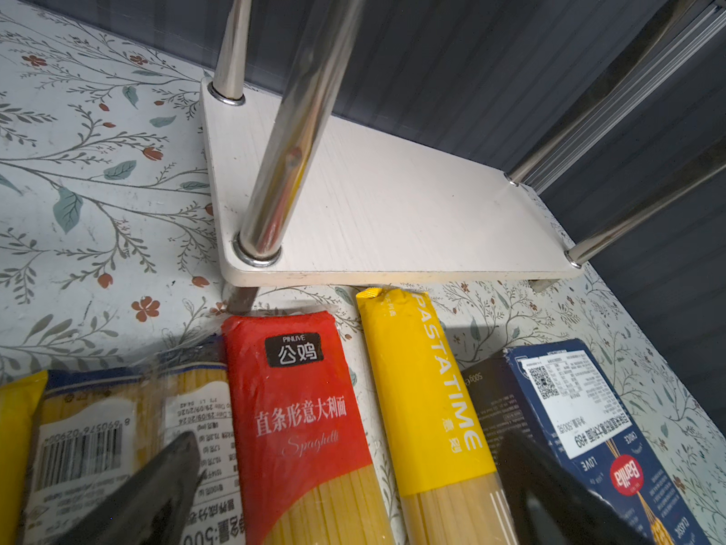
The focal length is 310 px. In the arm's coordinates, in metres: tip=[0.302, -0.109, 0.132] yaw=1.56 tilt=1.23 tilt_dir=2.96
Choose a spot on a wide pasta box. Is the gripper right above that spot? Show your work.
Wide pasta box: pixel (541, 390)
Where the gripper would land: (268, 496)
Gap right in the image ≈ 0.185 m
Gap up in the image ≈ 0.064 m
Image right, in the arm's axes = (cos(yaw), sin(yaw)) = (cos(1.56), sin(1.56)) = (0.011, 1.000)
Image up, in the arm's axes = (-sin(yaw), cos(yaw)) = (-1.000, 0.011)
Move = gap right × image right + gap up × image up = 0.185 × (0.011, 1.000) + 0.064 × (-1.000, 0.011) = (-0.062, 0.186) m
Goal = tip + move = (0.302, -0.109) + (-0.062, 0.186) = (0.240, 0.077) m
Distance to move = √((-0.062)² + 0.186²) = 0.196 m
Lined up (within 0.02 m)? 0.196 ≥ 0.02, so no
